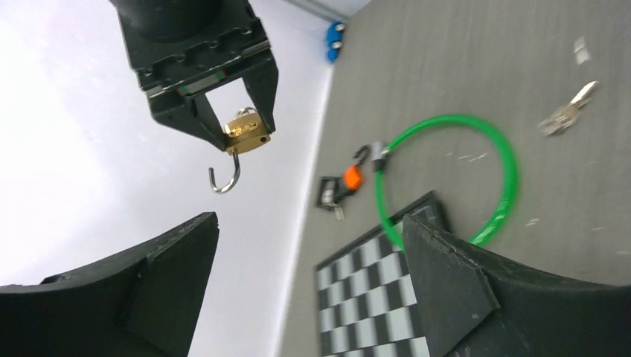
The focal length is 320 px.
### How much left-right adjustment before the fingers are lined up with the key located at (x=564, y=117)? [cm] A rough figure will do. Number only. Use signs: + is right.
24

### Should you shift left or right to be lined up with the chessboard located at (x=369, y=317)?
right

### How much more must the gripper move forward for its fingers to be level with the chessboard located at (x=369, y=317)? [cm] A rough figure will do. Number only.
6

